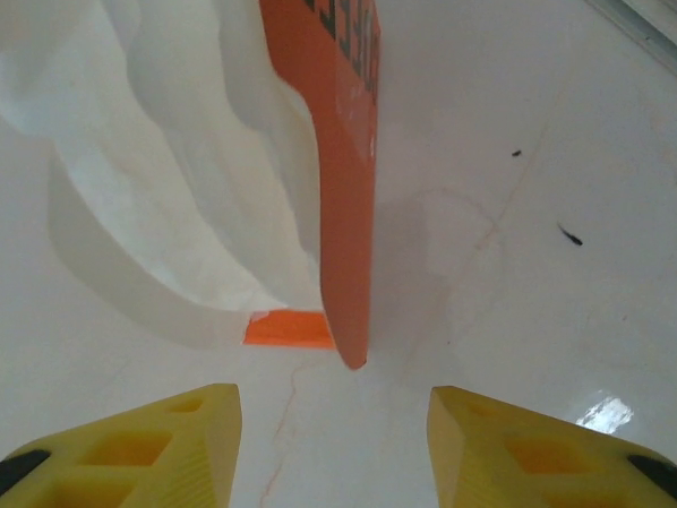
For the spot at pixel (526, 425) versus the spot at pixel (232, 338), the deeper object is the spot at pixel (232, 338).
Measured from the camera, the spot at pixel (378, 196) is 181 mm away.
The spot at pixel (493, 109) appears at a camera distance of 174 mm.
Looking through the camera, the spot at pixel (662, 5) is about 170 mm away.
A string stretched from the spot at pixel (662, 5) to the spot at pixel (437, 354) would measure 160 mm.
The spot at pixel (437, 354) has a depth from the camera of 182 mm.
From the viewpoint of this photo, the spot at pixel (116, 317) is 198 mm away.
